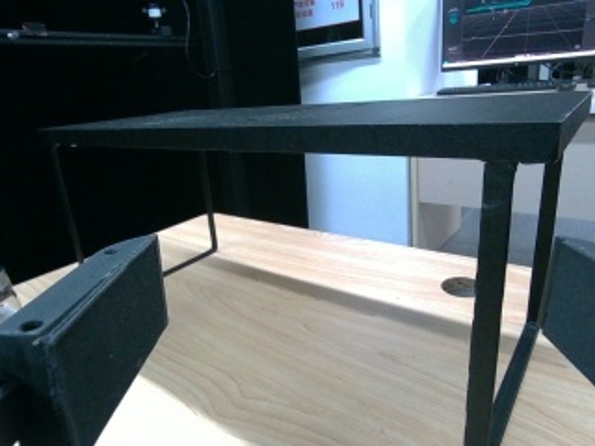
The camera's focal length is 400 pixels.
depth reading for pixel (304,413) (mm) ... 268
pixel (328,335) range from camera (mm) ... 349
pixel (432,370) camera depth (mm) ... 294
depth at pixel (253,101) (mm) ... 1283
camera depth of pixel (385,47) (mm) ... 1232
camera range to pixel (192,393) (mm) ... 296
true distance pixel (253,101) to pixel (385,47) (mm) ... 442
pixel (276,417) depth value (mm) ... 268
